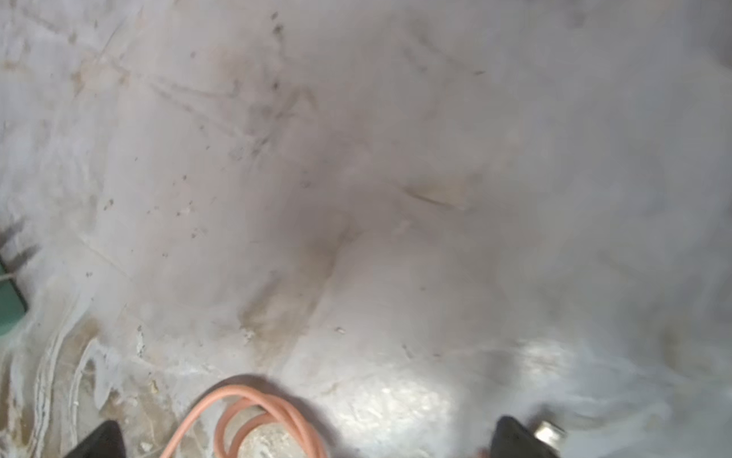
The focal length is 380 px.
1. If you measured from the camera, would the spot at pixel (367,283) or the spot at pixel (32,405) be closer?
the spot at pixel (367,283)
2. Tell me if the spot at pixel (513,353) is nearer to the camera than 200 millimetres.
yes
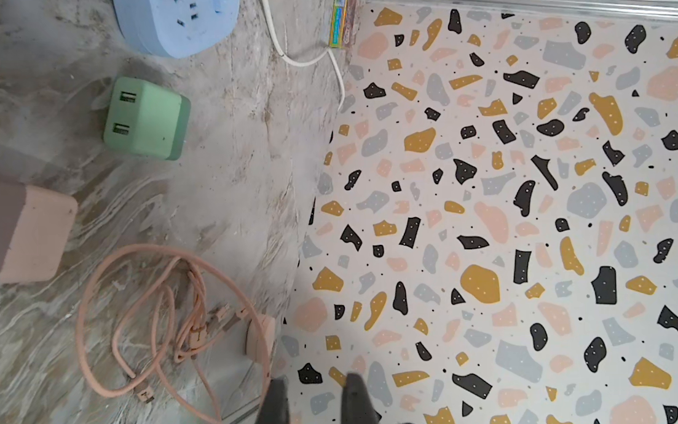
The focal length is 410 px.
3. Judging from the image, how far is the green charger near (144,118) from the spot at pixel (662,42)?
approximately 863 millimetres
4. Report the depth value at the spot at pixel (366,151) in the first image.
approximately 133 millimetres
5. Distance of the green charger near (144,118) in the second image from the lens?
approximately 227 millimetres
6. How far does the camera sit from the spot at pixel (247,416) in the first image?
approximately 147 millimetres
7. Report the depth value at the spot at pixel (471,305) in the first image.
approximately 134 millimetres
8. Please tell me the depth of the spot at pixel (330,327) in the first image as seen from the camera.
approximately 140 millimetres
